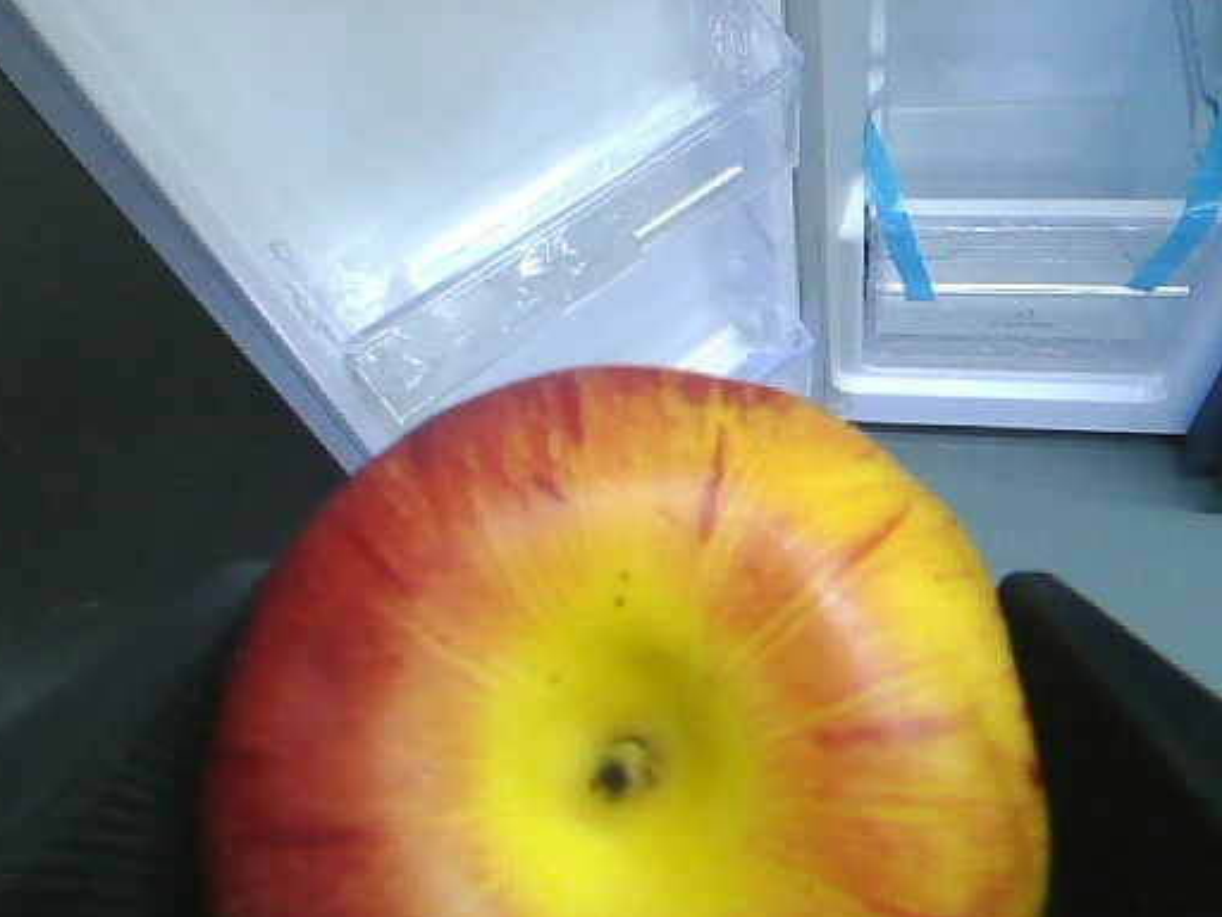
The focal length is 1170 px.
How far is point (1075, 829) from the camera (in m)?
0.093
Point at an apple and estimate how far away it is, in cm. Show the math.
Pixel: (628, 677)
Edges: (232, 668), (1013, 668)
Size in pixels = 1013 - 232 = 781 px
Actual size ~ 6.2 cm
Depth = focal length * actual size / size in pixels = 1170 * 6.2 / 781 = 9.3 cm
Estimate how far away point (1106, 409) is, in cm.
119.1
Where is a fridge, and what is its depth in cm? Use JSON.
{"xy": [929, 122], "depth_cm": 133.8}
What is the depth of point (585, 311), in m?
0.764
